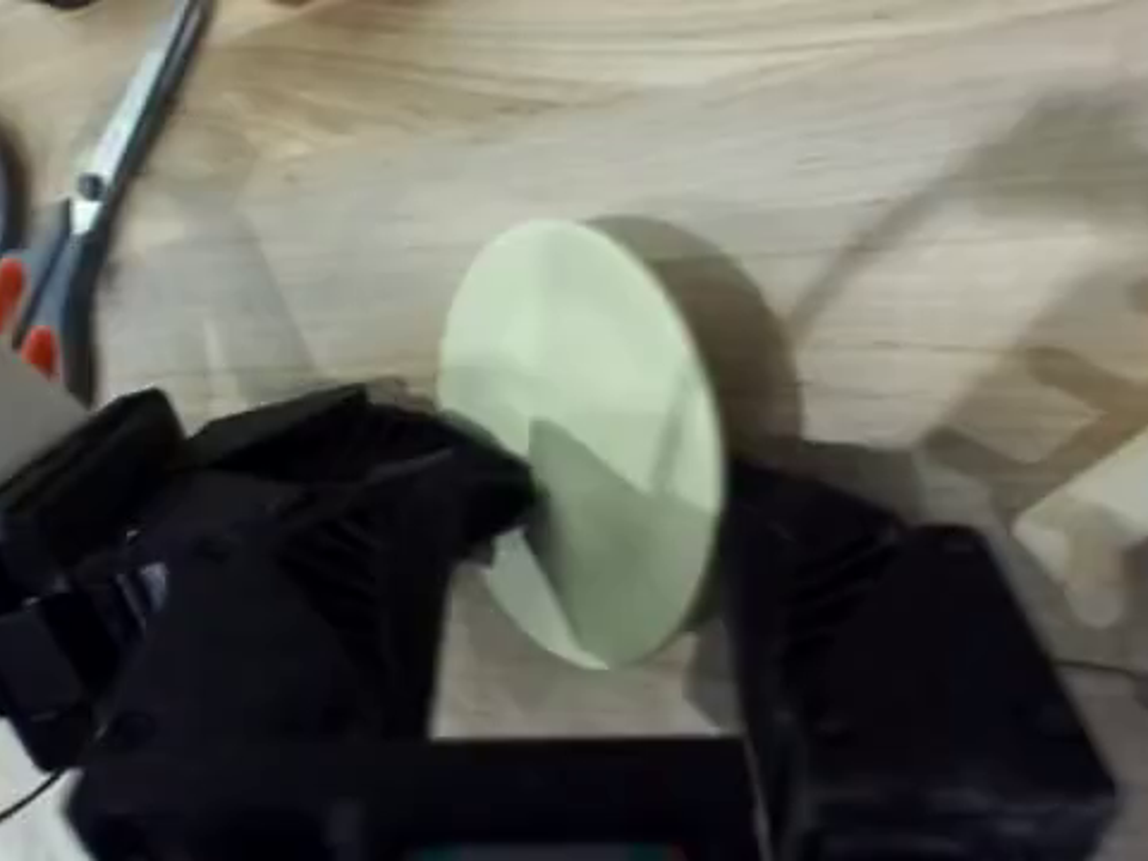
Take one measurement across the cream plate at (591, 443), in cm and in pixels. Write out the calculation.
True span: about 11.5 cm
Edge pixels: (527, 223), (646, 656)
Apparent span = sqrt((646 - 527)^2 + (656 - 223)^2) = 449 px
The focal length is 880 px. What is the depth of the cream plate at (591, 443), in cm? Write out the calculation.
Depth = focal length * true span / apparent span = 880 * 11.5 / 449 = 22.5 cm
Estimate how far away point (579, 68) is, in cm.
24.0
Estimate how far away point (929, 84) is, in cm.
19.5
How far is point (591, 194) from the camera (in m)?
0.24
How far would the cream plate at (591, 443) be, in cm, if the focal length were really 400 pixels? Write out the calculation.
Depth = focal length * true span / apparent span = 400 * 11.5 / 449 = 10.2 cm
